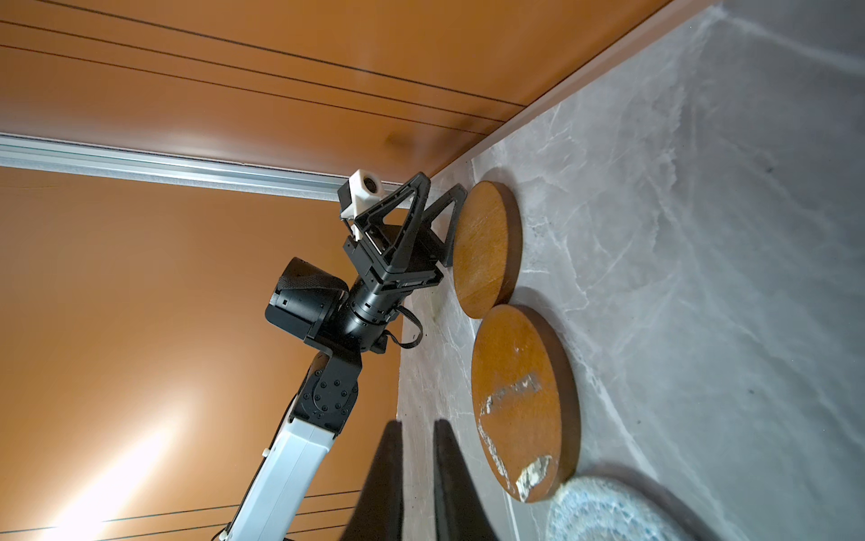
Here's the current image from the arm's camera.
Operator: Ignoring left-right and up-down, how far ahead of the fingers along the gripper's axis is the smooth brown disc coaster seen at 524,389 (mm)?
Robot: approximately 67 mm
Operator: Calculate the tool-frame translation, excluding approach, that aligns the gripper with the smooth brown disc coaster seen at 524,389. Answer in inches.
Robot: 2.5 in to the right and 2.2 in down
